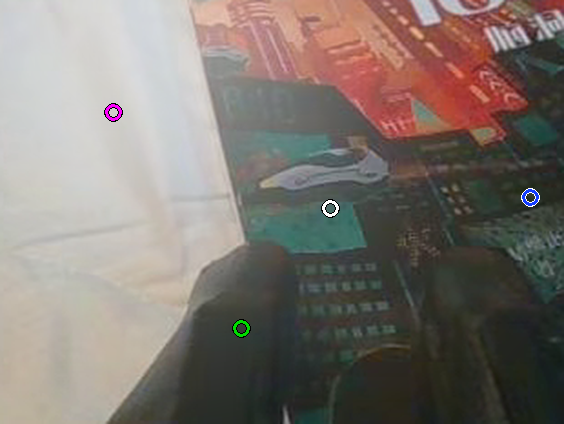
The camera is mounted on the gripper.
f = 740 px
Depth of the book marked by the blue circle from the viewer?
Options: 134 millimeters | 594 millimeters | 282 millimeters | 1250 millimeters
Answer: 134 millimeters
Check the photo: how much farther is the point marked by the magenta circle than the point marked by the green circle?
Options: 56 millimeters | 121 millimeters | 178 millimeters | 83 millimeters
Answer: 121 millimeters
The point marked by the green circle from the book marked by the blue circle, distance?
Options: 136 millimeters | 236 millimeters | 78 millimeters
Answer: 78 millimeters
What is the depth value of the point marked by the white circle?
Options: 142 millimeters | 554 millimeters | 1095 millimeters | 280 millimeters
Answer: 142 millimeters
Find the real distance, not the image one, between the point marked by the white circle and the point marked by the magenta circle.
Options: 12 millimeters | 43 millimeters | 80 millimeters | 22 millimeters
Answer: 80 millimeters
